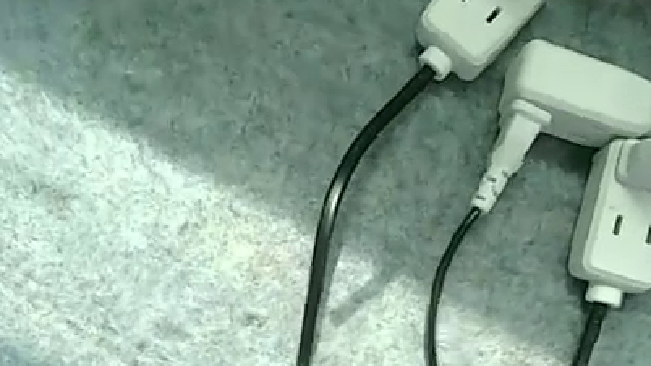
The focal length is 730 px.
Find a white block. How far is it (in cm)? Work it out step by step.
Pixel: (580, 91)
Edges: (570, 142), (598, 61)
Size in pixels = sqrt((598 - 570)^2 + (142 - 61)^2) = 86 px
Actual size: about 3.0 cm
Distance = focal length * actual size / size in pixels = 730 * 3.0 / 86 = 25.5 cm
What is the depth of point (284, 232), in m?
0.25
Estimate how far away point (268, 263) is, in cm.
25.2
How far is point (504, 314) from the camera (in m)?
0.26
